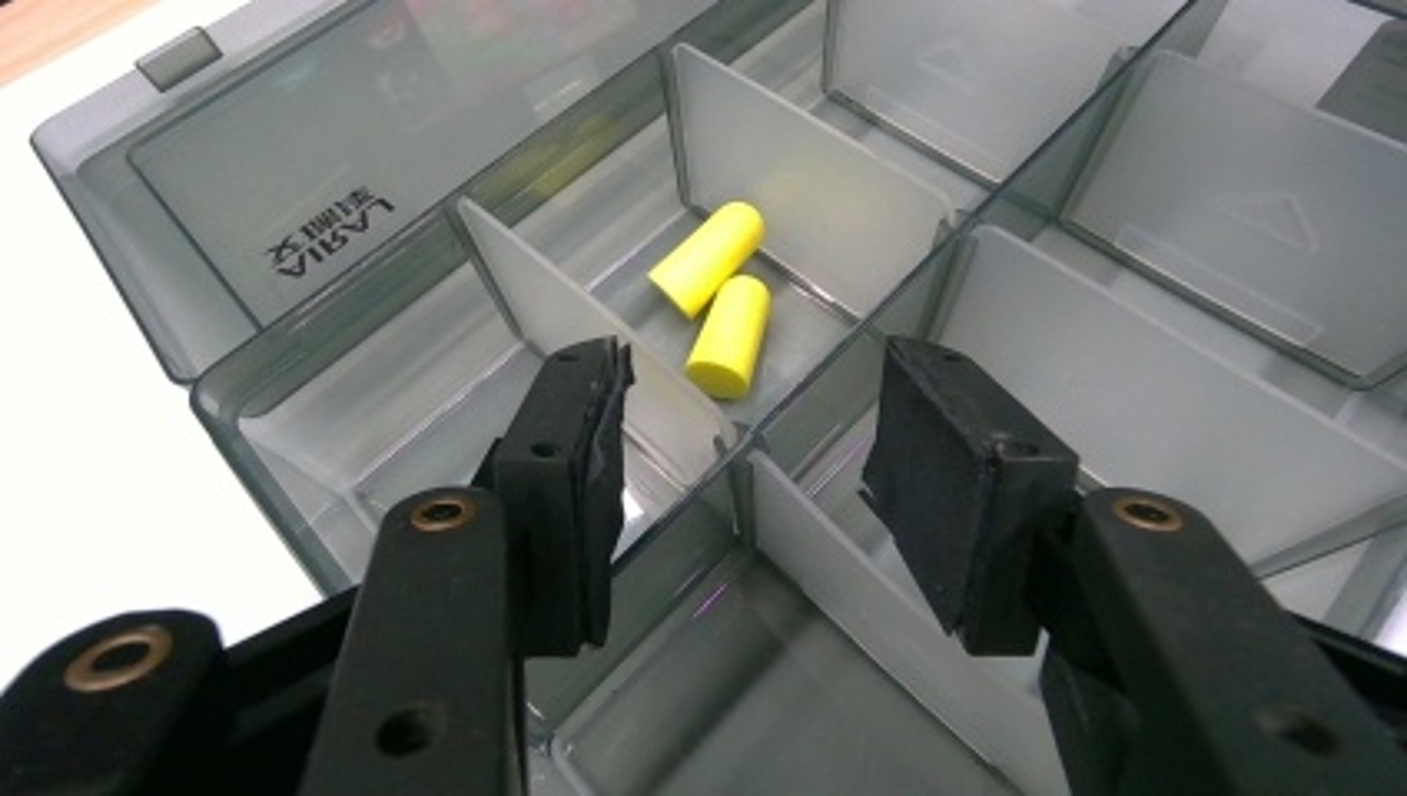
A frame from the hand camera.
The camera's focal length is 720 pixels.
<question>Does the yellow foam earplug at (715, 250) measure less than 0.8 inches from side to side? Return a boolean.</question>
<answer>True</answer>
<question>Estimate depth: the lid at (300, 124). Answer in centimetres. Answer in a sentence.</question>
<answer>The range from the camera to the lid at (300, 124) is 19.0 centimetres.</answer>
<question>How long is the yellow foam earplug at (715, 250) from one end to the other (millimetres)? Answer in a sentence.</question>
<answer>The estimated length of the yellow foam earplug at (715, 250) is 25 millimetres.</answer>
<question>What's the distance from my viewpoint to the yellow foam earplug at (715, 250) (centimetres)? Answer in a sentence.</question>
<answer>Looking through the camera, the yellow foam earplug at (715, 250) is about 13.9 centimetres away.</answer>
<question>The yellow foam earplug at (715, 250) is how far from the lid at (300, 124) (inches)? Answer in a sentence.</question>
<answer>Between the lid at (300, 124) and the yellow foam earplug at (715, 250), the distance is 5.0 inches.</answer>
